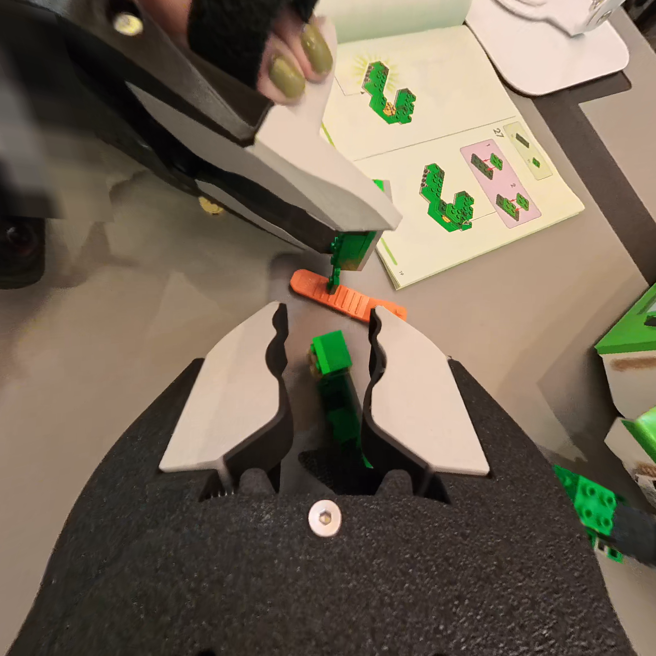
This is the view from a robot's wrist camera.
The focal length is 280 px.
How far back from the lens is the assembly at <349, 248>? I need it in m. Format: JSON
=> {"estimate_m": 0.132}
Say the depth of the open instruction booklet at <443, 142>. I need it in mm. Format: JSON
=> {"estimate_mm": 212}
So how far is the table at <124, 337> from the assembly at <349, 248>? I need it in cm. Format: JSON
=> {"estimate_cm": 12.7}
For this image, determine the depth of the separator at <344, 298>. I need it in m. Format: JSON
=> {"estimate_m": 0.167}
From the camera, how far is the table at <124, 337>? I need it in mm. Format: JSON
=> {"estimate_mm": 147}
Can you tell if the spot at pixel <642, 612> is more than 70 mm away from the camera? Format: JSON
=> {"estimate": true}
